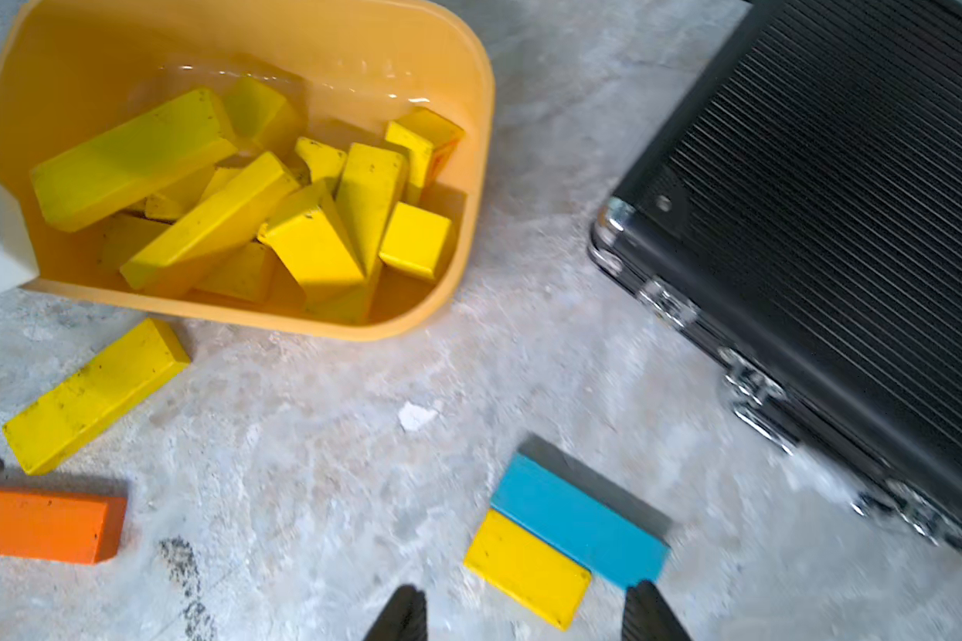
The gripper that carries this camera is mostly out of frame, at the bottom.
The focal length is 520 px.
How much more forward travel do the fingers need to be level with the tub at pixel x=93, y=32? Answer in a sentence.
The forward distance from the fingertips along the tool axis to the tub at pixel x=93, y=32 is 27.3 cm.
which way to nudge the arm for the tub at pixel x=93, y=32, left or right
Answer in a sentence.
With the gripper as reference, the tub at pixel x=93, y=32 sits to the left.
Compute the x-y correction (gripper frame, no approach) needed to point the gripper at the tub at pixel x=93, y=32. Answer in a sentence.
To center the tub at pixel x=93, y=32 on the tool axis, the gripper moves 24.3 cm to the left and 9.0 cm up.
